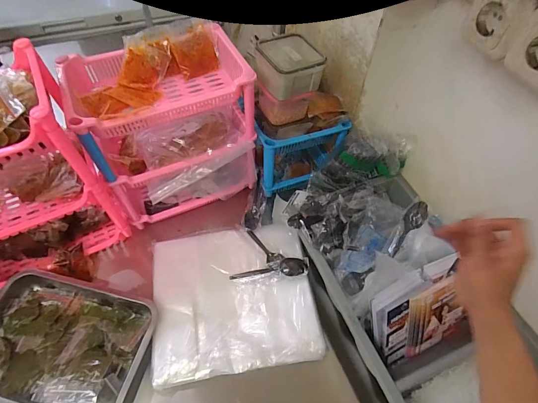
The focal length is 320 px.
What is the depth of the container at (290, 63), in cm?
59.1
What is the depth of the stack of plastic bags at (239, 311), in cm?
63.2
